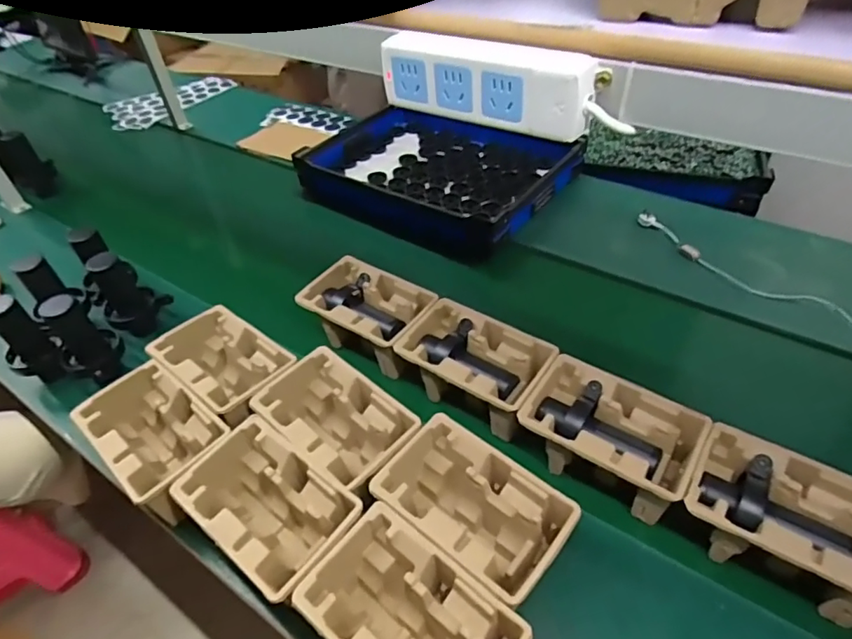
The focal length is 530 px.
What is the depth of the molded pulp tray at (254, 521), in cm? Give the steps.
Edges: (212, 450), (321, 558)
Actual span ≈ 20.9 cm
Span in pixels = √((321 − 212)² + (558 − 450)²) = 153 px
Depth = focal length × actual span / span in pixels = 530 × 20.9 / 153 = 72.4 cm
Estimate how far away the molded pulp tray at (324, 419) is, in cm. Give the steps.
Edges: (286, 370), (386, 461)
Actual span ≈ 20.5 cm
Span in pixels = √((386 − 286)² + (461 − 370)²) = 135 px
Depth = focal length × actual span / span in pixels = 530 × 20.5 / 135 = 80.5 cm
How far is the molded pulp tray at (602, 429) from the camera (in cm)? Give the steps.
Edges: (523, 403), (690, 479)
Actual span ≈ 26.7 cm
Span in pixels = √((690 − 523)² + (479 − 403)²) = 183 px
Depth = focal length × actual span / span in pixels = 530 × 26.7 / 183 = 77.3 cm
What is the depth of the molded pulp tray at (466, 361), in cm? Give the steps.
Edges: (407, 328), (528, 393)
Actual span ≈ 22.7 cm
Span in pixels = √((528 − 407)² + (393 − 328)²) = 137 px
Depth = focal length × actual span / span in pixels = 530 × 22.7 / 137 = 87.8 cm
